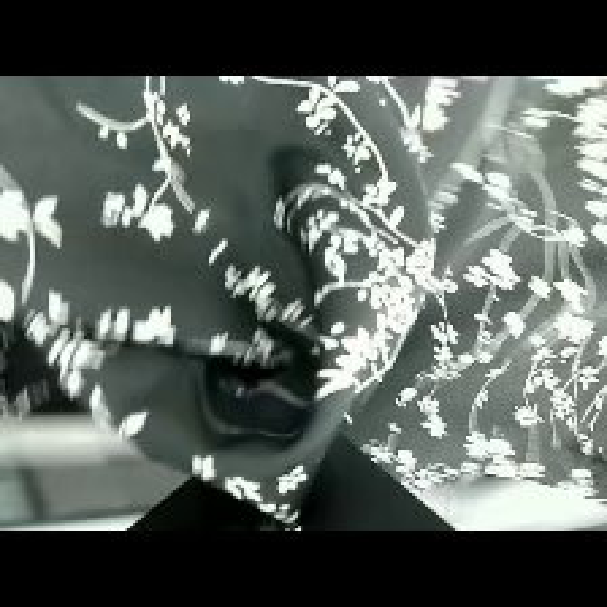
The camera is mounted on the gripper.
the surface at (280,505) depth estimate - 4 inches.
